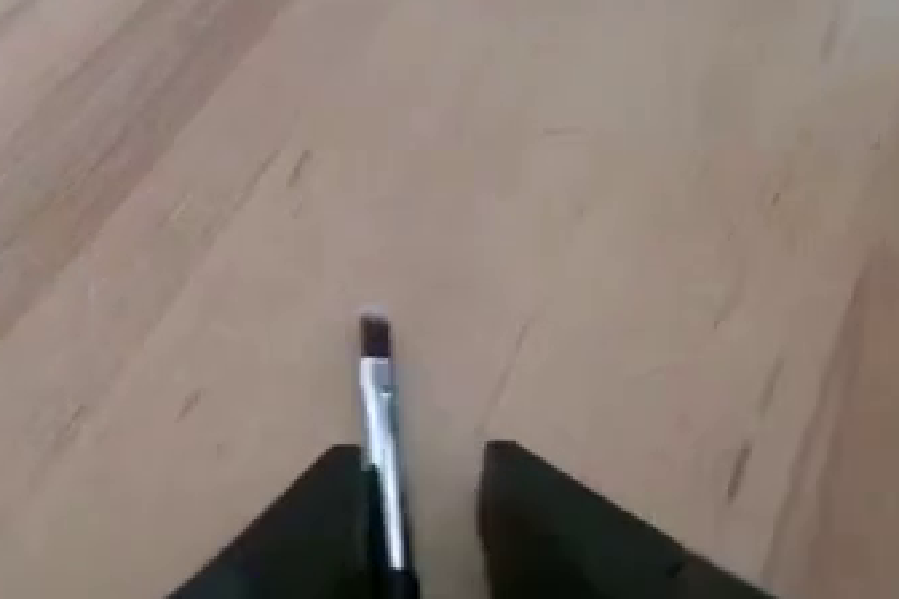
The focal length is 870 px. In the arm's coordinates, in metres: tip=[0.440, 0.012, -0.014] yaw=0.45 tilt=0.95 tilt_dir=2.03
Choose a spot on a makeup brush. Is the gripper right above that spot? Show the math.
Makeup brush: pixel (381, 453)
Going straight down, the gripper lands at: (432, 490)
Gap right in the picture ≈ -0.007 m
Gap up in the picture ≈ 0.000 m
Picture right, in the arm's axes = (cos(yaw), sin(yaw)) = (cos(0.45), sin(0.45)) = (0.900, 0.435)
Picture up, in the arm's axes = (-sin(yaw), cos(yaw)) = (-0.435, 0.900)
Move = gap right × picture right + gap up × picture up = -0.007 × (0.900, 0.435) + 0.000 × (-0.435, 0.900) = (-0.006, -0.003) m
New position = tip + move = (0.440, 0.012) + (-0.006, -0.003) = (0.434, 0.009) m
Distance to move = √((-0.006)² + (-0.003)²) = 0.007 m
Lined up (within 0.02 m)? 0.007 < 0.02, so yes
